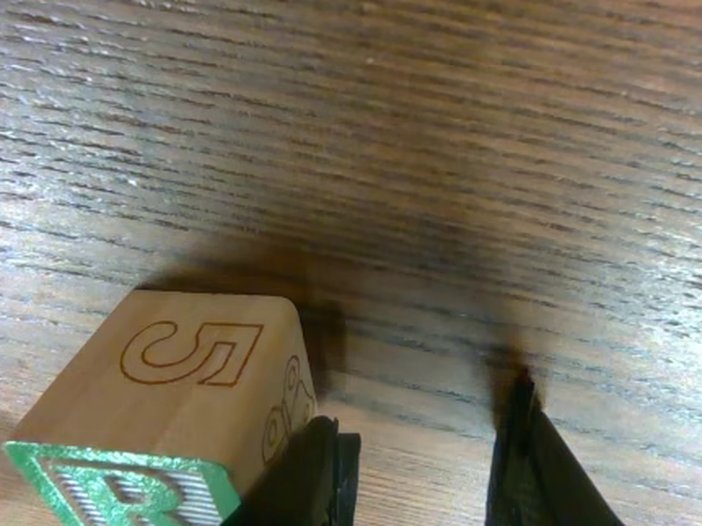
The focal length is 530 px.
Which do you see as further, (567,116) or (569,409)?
(569,409)

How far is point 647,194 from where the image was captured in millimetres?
65

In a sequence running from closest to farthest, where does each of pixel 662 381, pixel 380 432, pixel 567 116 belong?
pixel 567 116
pixel 662 381
pixel 380 432

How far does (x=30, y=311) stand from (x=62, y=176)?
0.110 ft

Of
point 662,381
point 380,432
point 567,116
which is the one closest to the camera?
point 567,116

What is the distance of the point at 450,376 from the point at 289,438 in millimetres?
29

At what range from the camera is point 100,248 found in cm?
8.8

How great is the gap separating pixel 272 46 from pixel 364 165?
0.02m

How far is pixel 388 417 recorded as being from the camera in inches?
3.95

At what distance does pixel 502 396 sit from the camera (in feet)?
0.30

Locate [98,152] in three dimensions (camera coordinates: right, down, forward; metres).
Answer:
(-0.035, -0.016, 0.077)

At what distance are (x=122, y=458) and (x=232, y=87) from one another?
0.05 metres

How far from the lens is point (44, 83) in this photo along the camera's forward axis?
0.235ft

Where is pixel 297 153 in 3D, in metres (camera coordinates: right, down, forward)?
(-0.007, -0.015, 0.071)

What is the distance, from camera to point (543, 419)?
79 millimetres

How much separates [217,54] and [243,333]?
0.04m

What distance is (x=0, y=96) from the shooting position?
74 millimetres

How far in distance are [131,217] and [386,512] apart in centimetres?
8.5

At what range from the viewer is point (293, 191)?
7.4cm

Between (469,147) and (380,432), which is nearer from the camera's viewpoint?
(469,147)

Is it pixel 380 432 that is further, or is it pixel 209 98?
pixel 380 432

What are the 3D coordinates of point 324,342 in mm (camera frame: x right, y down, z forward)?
(-4, 14, 91)

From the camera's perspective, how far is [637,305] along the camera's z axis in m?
0.07
